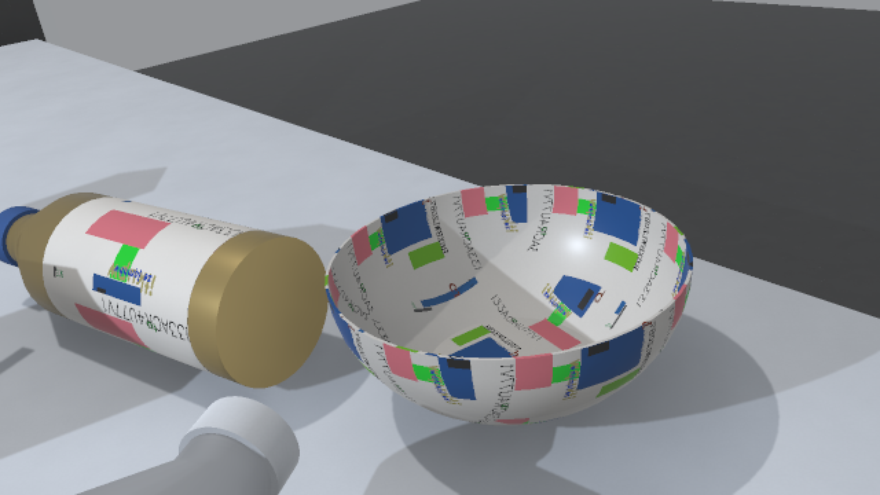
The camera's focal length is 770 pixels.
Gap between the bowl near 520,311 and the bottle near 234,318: 16 mm
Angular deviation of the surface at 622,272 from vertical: 34°
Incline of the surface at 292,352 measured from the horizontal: 90°
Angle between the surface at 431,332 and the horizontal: 38°
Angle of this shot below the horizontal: 27°
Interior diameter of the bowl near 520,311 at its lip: 124 mm
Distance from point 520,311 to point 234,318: 116 mm
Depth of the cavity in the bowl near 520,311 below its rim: 47 mm
